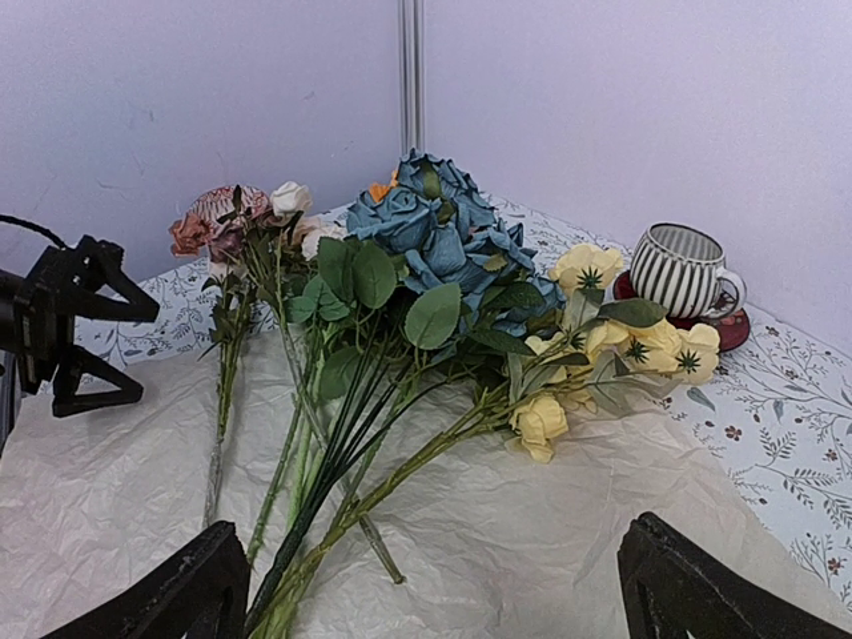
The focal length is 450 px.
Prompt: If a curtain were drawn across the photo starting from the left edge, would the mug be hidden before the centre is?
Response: no

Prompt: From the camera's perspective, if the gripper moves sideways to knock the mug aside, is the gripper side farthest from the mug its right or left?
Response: left

